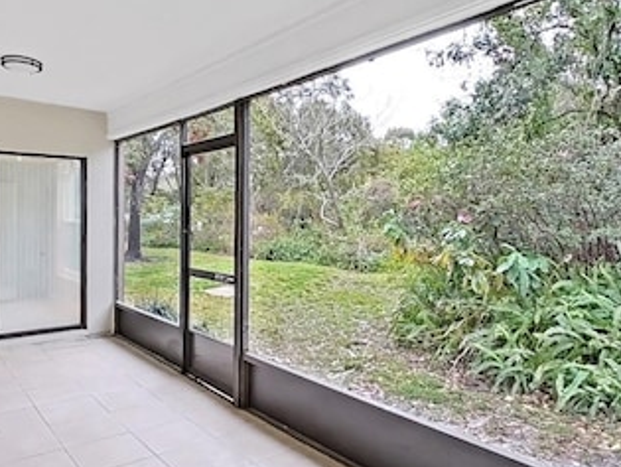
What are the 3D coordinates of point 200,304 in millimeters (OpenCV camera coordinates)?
(-909, 561, 4402)

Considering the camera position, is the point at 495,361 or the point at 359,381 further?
the point at 359,381

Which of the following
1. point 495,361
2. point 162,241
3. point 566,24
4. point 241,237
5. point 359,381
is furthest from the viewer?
point 162,241

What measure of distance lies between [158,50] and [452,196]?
2.22 m

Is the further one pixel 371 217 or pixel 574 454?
pixel 371 217

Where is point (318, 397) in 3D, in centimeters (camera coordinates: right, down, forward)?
(3, 94, 325)

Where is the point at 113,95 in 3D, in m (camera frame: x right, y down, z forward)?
(-1.85, -1.29, 4.90)

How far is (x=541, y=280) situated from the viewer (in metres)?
2.39

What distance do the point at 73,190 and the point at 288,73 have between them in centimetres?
334

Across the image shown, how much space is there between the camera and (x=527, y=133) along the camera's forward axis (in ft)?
7.73

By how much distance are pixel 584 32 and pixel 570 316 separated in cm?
112

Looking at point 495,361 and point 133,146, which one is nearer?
point 495,361

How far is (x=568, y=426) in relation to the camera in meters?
2.32

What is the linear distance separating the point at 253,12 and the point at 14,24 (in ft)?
4.77

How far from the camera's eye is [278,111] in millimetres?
3605

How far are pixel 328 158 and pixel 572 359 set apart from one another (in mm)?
1680

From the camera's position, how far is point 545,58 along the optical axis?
2.28 metres

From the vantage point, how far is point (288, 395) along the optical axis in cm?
346

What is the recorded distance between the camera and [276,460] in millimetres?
3051

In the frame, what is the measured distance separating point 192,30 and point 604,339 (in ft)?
8.76

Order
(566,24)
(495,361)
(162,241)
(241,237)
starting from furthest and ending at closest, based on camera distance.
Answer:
(162,241)
(241,237)
(495,361)
(566,24)

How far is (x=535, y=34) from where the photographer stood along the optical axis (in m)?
2.28

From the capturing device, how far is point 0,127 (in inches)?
196
